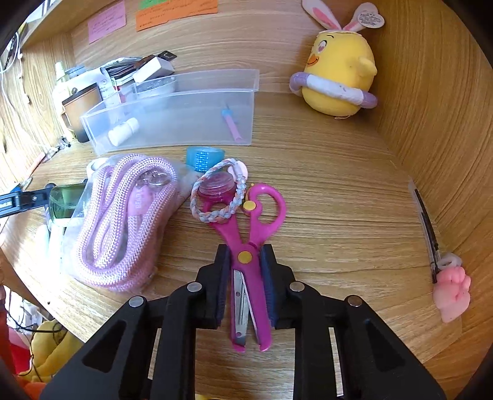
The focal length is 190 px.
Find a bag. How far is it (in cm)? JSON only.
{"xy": [123, 222], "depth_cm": 11.5}
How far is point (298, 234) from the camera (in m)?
0.14
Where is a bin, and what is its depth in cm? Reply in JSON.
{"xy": [173, 114], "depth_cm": 19.5}
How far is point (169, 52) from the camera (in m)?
0.30
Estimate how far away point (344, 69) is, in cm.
20.2
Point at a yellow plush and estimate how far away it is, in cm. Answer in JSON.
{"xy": [339, 62], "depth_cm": 20.0}
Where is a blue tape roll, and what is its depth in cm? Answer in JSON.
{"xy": [203, 157], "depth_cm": 17.0}
